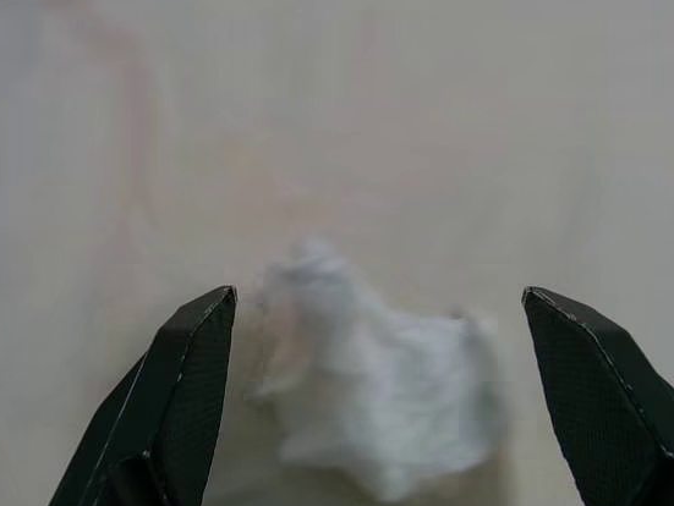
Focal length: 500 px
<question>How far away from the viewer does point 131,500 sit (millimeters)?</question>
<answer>about 66 mm</answer>
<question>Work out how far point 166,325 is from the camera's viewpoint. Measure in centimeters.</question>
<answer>about 8.5 cm</answer>
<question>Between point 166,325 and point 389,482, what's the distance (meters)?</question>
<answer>about 0.049 m</answer>
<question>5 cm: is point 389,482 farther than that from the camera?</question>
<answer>yes</answer>
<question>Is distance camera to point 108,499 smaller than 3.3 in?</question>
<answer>yes</answer>
